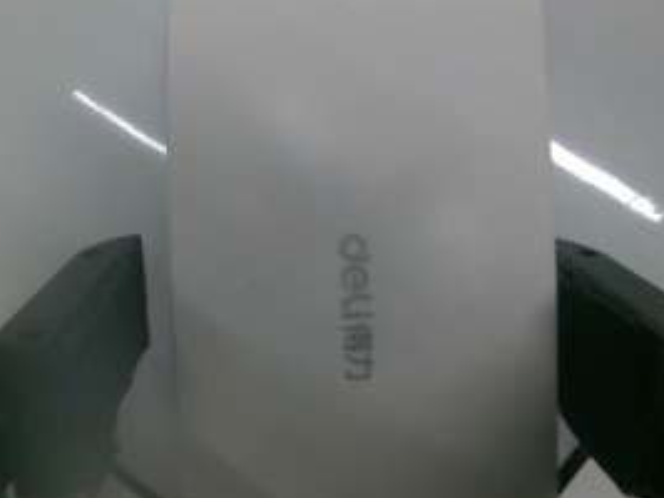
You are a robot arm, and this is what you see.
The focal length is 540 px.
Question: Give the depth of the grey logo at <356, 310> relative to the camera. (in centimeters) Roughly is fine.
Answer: Maybe 8 cm.

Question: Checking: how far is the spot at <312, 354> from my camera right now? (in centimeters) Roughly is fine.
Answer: It's about 8 cm away.

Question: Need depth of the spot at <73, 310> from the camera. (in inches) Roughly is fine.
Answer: Its depth is about 3 in.

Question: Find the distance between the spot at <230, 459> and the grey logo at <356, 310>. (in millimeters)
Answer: Around 31 mm, point to point.

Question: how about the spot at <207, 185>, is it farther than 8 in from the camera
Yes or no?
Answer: no

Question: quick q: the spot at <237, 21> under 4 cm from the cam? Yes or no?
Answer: no

